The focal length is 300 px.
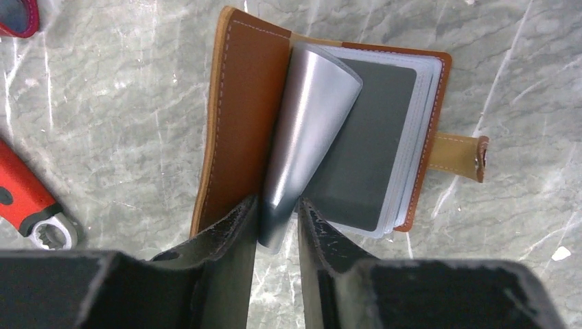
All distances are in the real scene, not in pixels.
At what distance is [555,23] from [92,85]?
0.259m

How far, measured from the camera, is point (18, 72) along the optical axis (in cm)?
18.5

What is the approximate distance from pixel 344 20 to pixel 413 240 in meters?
0.138

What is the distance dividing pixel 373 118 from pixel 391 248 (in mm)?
93

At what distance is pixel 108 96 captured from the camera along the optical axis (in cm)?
18.3

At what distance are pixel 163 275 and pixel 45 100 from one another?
0.211m

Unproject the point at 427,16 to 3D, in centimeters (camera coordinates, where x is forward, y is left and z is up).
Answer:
(15.3, -7.1, 7.8)

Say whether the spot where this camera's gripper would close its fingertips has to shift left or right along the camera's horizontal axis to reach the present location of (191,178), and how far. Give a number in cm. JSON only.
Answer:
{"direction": "left", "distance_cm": 5.8}

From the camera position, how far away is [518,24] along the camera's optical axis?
0.149 m

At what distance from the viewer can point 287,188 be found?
14.6 centimetres

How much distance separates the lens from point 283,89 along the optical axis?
141 millimetres

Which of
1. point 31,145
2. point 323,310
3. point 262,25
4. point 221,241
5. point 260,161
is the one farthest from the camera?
point 31,145

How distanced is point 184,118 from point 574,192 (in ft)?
0.767

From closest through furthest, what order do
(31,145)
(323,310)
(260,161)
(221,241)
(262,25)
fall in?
(323,310) < (221,241) < (262,25) < (260,161) < (31,145)

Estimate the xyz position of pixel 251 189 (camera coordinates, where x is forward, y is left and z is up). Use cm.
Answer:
(14.7, 1.9, -1.2)

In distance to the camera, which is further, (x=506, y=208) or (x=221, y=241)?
(x=506, y=208)

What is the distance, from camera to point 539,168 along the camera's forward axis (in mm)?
168

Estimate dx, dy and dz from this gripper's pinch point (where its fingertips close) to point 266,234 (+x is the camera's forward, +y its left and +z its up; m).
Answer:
(0.005, 0.006, -0.018)

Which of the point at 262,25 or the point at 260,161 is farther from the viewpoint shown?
the point at 260,161

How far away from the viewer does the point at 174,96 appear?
0.179 metres

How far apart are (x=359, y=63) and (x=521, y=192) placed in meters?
0.126

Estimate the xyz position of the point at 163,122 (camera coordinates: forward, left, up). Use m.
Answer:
(0.184, 0.079, 0.027)

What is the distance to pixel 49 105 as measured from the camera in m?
0.189

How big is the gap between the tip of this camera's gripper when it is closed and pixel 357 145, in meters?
0.049

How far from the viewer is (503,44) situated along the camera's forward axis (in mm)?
153

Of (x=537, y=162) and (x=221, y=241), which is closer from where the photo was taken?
(x=221, y=241)

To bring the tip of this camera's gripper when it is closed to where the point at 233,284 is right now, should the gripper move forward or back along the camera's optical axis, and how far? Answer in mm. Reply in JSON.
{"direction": "back", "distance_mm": 64}
